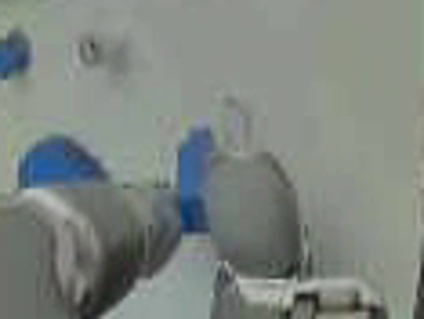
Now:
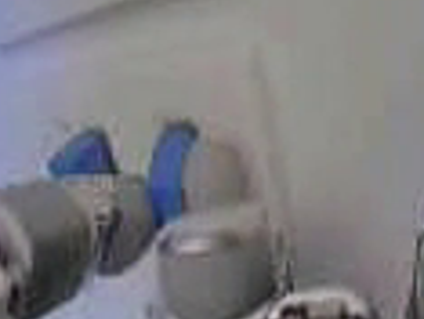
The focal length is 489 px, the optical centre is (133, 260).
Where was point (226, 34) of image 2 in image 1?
out of view
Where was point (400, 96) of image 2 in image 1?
out of view
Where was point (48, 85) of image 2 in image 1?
out of view
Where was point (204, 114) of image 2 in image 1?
out of view
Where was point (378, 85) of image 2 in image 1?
out of view
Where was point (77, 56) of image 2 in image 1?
out of view
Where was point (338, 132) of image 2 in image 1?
out of view
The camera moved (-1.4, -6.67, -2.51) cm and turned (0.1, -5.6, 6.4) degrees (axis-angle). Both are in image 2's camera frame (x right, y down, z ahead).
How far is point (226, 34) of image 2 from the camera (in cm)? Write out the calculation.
Match in image 1: out of view, so can't triangulate
Estimated depth ≈ 12.0 cm
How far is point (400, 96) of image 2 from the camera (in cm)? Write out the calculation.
Match in image 1: out of view, so can't triangulate
Estimated depth ≈ 9.9 cm
